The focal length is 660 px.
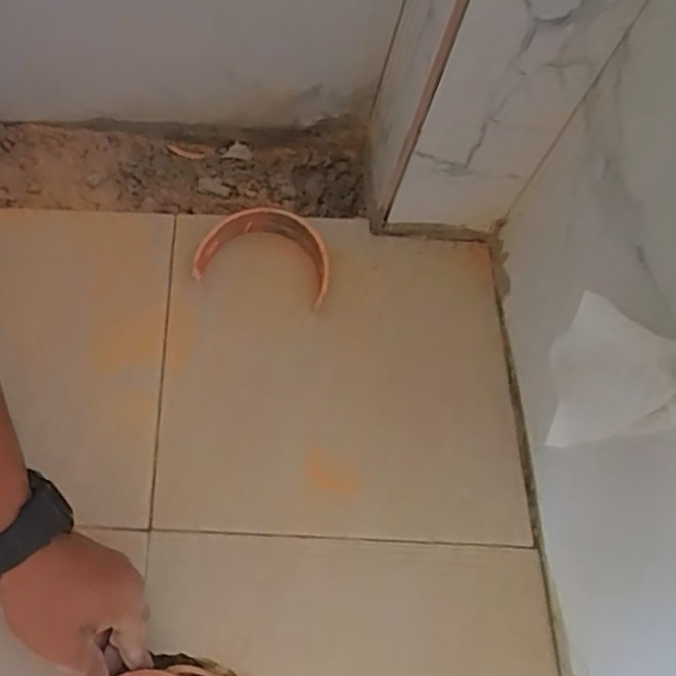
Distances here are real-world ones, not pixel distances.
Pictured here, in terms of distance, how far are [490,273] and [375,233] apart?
10.6cm

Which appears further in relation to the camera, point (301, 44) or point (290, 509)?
point (301, 44)

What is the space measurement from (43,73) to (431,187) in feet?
1.163

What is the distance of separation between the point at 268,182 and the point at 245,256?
0.357 ft

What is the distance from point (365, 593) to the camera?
19.57 inches

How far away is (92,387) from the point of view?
0.517 m

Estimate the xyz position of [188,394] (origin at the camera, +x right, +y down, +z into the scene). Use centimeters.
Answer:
(-12.8, 4.8, 54.2)

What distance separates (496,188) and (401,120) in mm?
95

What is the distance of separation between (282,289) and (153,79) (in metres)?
0.226

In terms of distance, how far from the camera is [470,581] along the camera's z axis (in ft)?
1.682

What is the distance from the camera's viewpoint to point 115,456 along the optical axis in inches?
19.80

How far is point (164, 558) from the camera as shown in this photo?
1.573 feet

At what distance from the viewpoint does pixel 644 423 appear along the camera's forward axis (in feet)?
1.278

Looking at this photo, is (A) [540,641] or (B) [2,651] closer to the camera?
(B) [2,651]

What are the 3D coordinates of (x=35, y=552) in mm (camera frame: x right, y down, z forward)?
(-177, 126, 357)

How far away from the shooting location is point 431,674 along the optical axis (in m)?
0.482

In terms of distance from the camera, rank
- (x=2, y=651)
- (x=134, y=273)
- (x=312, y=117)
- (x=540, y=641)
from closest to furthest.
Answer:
(x=2, y=651), (x=540, y=641), (x=134, y=273), (x=312, y=117)

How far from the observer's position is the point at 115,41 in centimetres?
54.1

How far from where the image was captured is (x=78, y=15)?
510mm

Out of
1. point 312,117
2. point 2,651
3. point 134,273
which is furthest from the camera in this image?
point 312,117

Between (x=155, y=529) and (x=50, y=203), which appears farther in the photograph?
(x=50, y=203)

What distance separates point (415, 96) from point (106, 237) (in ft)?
0.934

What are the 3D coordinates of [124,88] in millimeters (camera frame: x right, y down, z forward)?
(-197, -229, 584)
